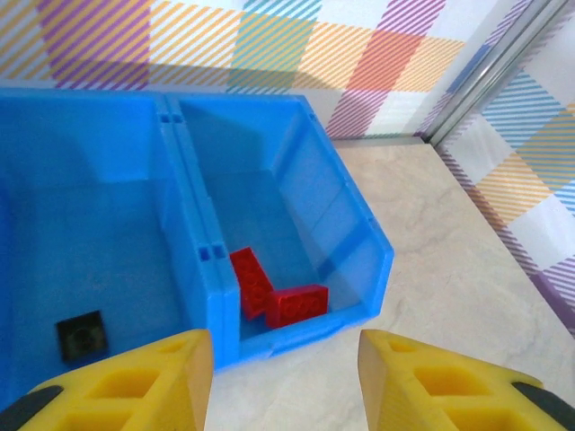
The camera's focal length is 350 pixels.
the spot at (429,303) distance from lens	42 cm.
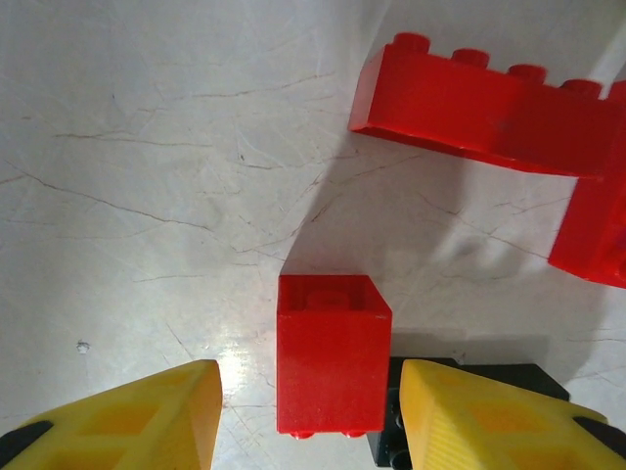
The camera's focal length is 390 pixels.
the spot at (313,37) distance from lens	12 cm.
